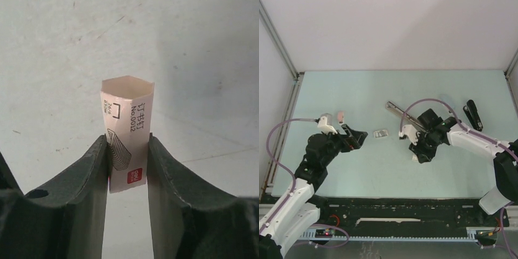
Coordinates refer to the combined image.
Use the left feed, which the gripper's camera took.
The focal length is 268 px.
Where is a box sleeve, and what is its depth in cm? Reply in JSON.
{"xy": [128, 117], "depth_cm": 12.0}
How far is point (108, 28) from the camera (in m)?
0.18
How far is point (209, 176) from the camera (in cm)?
21.4
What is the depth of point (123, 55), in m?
0.19
